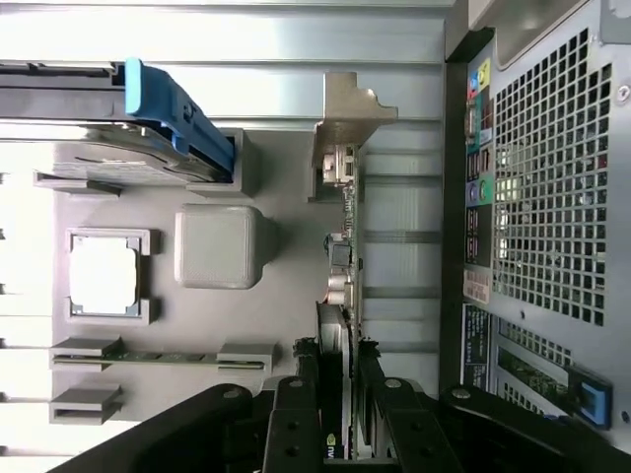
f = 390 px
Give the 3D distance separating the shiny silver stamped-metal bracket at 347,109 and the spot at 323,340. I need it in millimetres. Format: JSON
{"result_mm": 81}

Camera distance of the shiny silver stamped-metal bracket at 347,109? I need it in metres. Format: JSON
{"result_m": 0.120}

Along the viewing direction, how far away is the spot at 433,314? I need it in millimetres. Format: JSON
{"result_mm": 276}

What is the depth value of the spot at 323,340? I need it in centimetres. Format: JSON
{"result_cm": 14.3}

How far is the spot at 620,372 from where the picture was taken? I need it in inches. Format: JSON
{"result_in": 4.9}

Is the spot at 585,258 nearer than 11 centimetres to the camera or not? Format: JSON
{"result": false}

